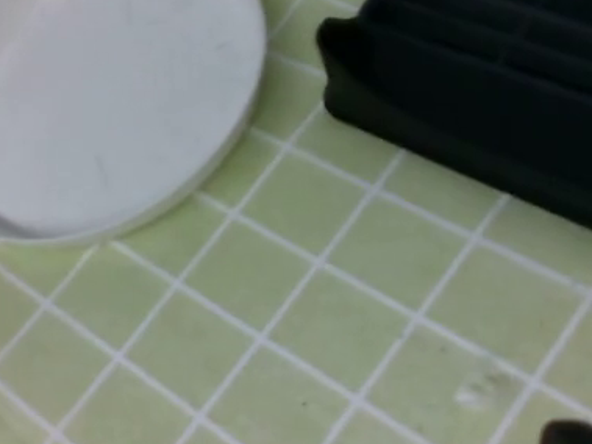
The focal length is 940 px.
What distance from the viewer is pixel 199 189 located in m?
0.428

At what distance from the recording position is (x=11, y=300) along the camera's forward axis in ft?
1.392

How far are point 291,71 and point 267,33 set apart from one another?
0.029 meters

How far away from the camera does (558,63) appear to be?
1.260 feet

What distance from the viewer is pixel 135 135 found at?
45.5cm

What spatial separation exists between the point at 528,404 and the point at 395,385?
0.155 ft

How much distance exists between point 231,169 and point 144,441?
129mm

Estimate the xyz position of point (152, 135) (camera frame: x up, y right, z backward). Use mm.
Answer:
(42, -69, -452)

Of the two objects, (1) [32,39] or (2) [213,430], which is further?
(1) [32,39]

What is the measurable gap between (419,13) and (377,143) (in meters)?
0.062

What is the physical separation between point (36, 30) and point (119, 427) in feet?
0.801

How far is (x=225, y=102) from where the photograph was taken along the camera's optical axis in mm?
447

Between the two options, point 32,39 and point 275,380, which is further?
point 32,39

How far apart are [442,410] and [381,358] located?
31 mm

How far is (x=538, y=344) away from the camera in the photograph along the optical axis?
0.349m

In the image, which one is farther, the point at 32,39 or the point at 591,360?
the point at 32,39

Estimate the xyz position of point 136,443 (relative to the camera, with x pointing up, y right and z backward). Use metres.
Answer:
(-0.088, -0.063, -0.371)

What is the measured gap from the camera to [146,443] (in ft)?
1.215

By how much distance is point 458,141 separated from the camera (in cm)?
38.5

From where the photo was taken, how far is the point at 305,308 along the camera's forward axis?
1.254ft

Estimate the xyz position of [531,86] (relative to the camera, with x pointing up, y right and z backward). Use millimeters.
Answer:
(53, 93, -385)
